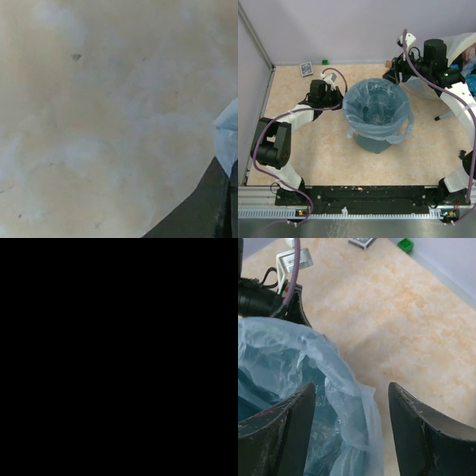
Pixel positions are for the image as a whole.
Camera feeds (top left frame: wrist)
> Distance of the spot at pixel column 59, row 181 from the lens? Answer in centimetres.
Its depth is about 22.4 cm.
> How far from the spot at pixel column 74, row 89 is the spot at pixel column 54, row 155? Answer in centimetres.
Somewhere around 3.0 cm.
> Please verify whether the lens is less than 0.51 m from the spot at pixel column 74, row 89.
yes
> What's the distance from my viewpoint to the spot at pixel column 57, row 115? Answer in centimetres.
About 22.2 cm.
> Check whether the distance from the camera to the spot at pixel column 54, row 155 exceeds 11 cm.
yes
